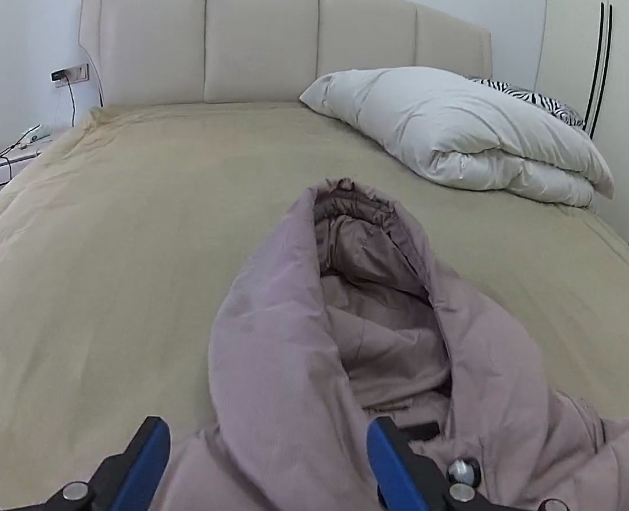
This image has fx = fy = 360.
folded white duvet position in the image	(455, 131)
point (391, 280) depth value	34 cm
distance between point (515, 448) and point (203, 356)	25 cm
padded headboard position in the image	(266, 38)
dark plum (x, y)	not found
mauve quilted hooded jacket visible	true
